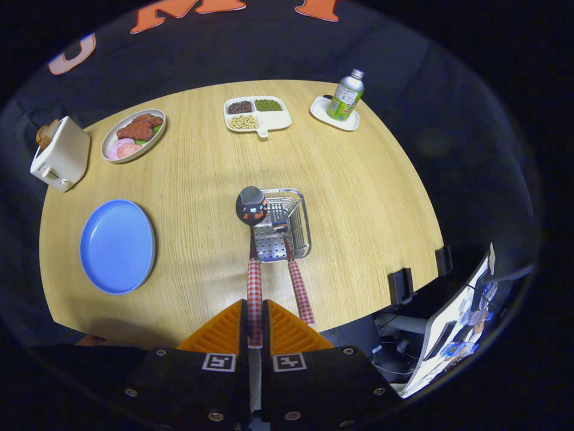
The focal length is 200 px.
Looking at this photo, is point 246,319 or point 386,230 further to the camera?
point 386,230

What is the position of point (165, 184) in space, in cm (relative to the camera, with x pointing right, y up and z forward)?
(-23.5, 7.3, 33.0)

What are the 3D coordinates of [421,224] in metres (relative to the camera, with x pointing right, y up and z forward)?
(0.315, -0.018, 0.376)

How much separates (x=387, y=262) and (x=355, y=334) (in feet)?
1.17

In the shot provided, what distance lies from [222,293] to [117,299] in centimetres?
23.2

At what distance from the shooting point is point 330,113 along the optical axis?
419 mm

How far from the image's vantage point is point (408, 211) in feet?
1.24

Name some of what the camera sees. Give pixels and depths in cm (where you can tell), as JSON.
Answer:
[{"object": "bottle", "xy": [347, 96], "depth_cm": 34.4}, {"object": "bare blue plate", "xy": [118, 246], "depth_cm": 26.4}, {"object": "dark-bowled spoon", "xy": [252, 239]}, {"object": "toaster", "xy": [60, 154]}, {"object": "small saucer", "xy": [320, 111], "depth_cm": 43.5}, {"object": "wire cutlery holder", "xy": [301, 222]}]

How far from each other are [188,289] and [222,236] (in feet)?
0.40

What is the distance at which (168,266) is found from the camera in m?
0.28

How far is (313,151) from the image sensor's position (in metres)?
0.39

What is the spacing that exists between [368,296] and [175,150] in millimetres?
517

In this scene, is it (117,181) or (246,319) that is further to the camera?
(117,181)

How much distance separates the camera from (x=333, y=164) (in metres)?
0.39

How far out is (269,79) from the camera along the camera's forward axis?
19.29 inches

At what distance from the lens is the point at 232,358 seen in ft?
0.19

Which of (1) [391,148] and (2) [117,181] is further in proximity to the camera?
(1) [391,148]

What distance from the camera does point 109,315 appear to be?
8.71 inches
